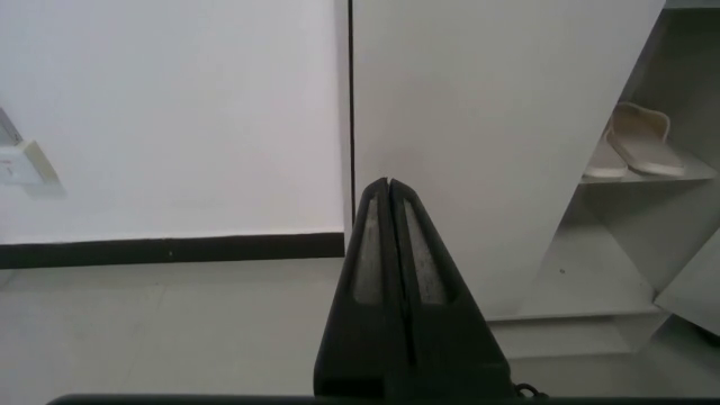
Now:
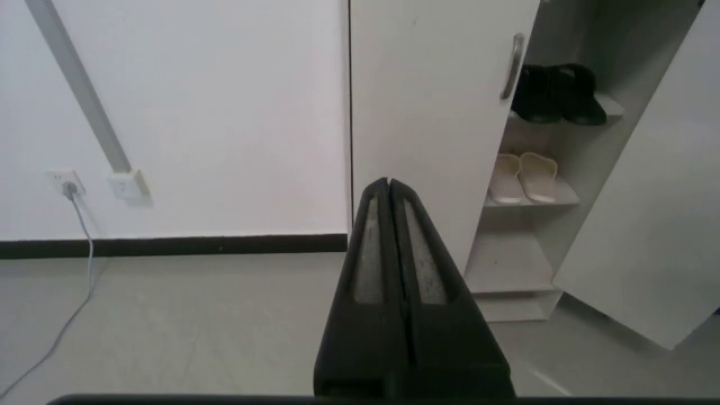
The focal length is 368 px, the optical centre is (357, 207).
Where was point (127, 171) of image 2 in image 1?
[15, 143]
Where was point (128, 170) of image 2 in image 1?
[17, 142]
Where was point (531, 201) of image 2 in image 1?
[640, 175]
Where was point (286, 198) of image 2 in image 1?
[255, 183]
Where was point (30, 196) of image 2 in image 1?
out of view
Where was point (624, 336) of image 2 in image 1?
out of view
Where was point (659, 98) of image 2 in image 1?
out of view
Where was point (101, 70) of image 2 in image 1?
out of view
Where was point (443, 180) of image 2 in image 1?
[518, 126]
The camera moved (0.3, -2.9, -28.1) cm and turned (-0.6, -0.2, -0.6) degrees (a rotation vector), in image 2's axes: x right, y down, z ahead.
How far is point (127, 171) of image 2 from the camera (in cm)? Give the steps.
Same point in image 1: (15, 143)
Lens distortion: small
Without the rotation = (15, 143) rotated by (0.6, 0.2, 0.6) degrees = (17, 136)
Parallax in x = 17 - 127 = -110 px
Pixels from centre = 17 - 357 = -340 px
Depth = (focal length * move right - pixels from centre * move ahead) / parallax = (368 * 0.3 - (-340) * (-28.1)) / (-110) = (110.4 - 9554) / (-110) = -9443.6 / (-110) = 85.9 cm
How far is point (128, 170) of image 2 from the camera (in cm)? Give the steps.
Same point in image 1: (17, 142)
Lens distortion: small
Without the rotation = (17, 142) rotated by (0.6, 0.2, 0.6) degrees = (19, 135)
Parallax in x = 19 - 128 = -109 px
Pixels from centre = 19 - 357 = -338 px
Depth = (focal length * move right - pixels from centre * move ahead) / parallax = (368 * 0.3 - (-338) * (-28.1)) / (-109) = (110.4 - 9497.8) / (-109) = -9387.4 / (-109) = 86.1 cm
